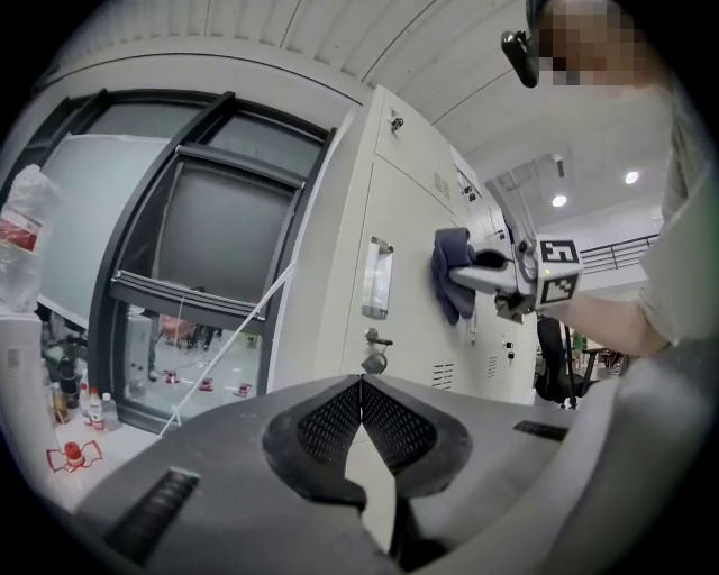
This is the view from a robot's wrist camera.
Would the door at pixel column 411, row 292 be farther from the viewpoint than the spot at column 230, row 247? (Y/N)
N
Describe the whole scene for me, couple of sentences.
Pale metal lockers stand in the middle next to a dark-framed window, and a person on the right holds a dark cloth to a locker door with a gripper carrying black and white markers. A dark gripper's jaws fill the bottom of the frame. Bottles and a red object sit at the lower left, and a railing and ceiling lights show in the background on the right.
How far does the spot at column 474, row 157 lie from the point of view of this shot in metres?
1.276 m
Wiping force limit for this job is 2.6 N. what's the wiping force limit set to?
2.6 N
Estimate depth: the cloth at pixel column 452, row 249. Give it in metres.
0.228 m
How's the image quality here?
Fisheye view with dark corners, evenly lit and mostly clear, with a face pixelated at the top right.
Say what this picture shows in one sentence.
A wrist-camera view of a person using a marker-tagged gripper to hold a dark blue cloth against a pale metal locker.
